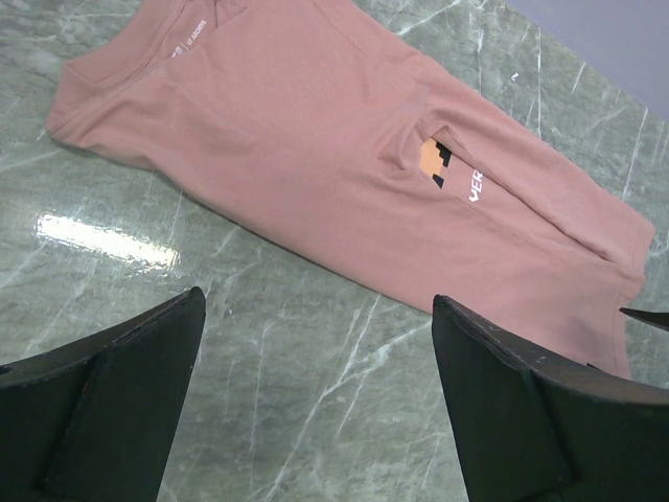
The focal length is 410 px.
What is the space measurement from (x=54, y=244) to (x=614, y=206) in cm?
61.8

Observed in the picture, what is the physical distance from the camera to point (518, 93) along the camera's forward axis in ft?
1.598

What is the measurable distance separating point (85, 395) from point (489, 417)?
8.6 centimetres

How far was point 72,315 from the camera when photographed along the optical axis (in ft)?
0.884

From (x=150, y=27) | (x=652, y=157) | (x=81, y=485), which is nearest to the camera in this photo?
(x=81, y=485)

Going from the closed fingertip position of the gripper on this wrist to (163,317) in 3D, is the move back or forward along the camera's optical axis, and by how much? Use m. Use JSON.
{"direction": "back", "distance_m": 0.034}

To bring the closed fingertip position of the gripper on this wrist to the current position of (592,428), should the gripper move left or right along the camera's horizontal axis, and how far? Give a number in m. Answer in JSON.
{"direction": "right", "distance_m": 0.042}

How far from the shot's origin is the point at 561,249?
1.572 ft

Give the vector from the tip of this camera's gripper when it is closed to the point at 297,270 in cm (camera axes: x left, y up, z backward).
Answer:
(2.4, 0.4, -19.2)

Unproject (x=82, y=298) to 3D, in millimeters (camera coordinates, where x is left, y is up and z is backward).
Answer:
(169, -30, -273)

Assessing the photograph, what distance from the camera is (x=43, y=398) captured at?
6.8 cm

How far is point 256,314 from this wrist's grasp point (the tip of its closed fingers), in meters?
0.184

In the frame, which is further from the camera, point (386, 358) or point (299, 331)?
point (386, 358)

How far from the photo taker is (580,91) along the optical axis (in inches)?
21.37

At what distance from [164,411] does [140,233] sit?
206 millimetres

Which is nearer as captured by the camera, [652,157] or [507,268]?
[507,268]

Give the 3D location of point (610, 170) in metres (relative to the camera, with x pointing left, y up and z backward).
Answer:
(-0.381, 0.113, -0.554)

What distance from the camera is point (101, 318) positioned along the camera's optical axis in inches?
10.88

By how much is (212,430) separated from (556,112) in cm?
53.1

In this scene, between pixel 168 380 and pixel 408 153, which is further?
pixel 408 153

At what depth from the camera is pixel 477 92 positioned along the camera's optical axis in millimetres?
449

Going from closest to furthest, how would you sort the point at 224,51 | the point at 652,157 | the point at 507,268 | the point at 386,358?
the point at 224,51 → the point at 386,358 → the point at 507,268 → the point at 652,157

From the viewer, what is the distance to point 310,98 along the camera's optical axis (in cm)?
36.3

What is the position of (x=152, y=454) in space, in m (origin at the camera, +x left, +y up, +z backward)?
(0.049, -0.054, -0.109)

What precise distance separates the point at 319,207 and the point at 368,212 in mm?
49

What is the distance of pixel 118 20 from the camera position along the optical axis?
299 mm

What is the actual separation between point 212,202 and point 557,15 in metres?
0.488
